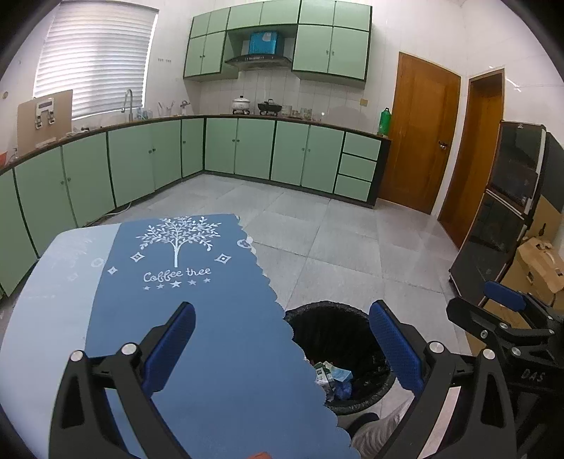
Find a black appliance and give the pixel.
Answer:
(501,212)

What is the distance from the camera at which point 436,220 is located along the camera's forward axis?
2.207 m

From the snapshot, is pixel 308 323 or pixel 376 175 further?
pixel 376 175

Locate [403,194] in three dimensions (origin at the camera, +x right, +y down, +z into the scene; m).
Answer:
(1.522, -0.577, 2.382)

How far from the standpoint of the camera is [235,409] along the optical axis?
18.5cm

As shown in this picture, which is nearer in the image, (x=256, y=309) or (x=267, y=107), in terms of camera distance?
(x=256, y=309)

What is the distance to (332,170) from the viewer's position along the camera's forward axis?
2.063 metres

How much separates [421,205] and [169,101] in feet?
11.436

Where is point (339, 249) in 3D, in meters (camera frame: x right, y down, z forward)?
(0.379, 0.062, 1.400)

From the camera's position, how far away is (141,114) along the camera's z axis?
171.5 cm

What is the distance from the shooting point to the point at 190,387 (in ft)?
0.643

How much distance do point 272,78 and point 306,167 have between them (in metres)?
1.325

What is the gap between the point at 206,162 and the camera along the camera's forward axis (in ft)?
8.094

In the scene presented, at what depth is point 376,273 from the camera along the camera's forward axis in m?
1.223

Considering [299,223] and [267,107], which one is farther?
[267,107]

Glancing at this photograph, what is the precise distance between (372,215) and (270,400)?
2.048 metres

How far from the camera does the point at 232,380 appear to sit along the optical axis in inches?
8.53

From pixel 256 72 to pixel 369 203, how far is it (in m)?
2.177
